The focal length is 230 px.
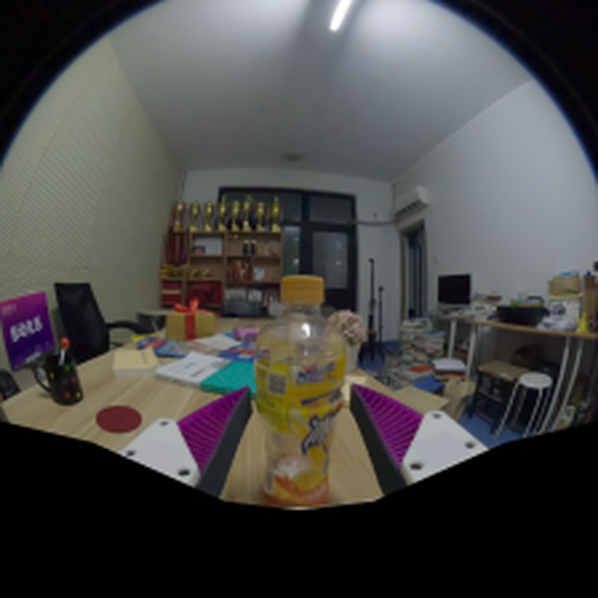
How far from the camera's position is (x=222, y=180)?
11.488 feet

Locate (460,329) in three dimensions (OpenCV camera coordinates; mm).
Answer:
(2143, 420, 2543)

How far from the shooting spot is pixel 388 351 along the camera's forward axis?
3551 mm

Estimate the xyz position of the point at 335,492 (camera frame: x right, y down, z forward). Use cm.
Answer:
(3.8, 20.4, 17.7)

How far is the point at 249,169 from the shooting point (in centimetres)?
356.0

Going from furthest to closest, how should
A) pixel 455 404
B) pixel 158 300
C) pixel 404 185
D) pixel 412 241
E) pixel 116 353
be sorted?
pixel 412 241, pixel 404 185, pixel 158 300, pixel 455 404, pixel 116 353

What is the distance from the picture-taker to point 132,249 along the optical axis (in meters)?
2.183

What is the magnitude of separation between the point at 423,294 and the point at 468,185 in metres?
2.035

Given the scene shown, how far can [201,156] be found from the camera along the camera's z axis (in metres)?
2.953

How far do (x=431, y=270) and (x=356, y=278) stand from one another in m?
1.362

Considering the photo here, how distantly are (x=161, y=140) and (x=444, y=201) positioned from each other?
391.9cm

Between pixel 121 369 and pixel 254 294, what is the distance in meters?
2.940

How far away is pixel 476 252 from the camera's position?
200.4 centimetres

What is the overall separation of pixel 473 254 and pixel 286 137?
2.822 meters

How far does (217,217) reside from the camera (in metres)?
3.238

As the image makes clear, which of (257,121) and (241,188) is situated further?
(241,188)

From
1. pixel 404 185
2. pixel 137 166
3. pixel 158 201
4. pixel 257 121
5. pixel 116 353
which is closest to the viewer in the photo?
pixel 116 353

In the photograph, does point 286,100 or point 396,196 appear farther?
point 396,196

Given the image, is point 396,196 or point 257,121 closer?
point 257,121

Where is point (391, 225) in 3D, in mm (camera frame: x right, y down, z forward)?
(1736, -1372, 4040)

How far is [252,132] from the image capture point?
98.08 inches

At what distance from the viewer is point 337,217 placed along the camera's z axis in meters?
3.892

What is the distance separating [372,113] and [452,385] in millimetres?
2956
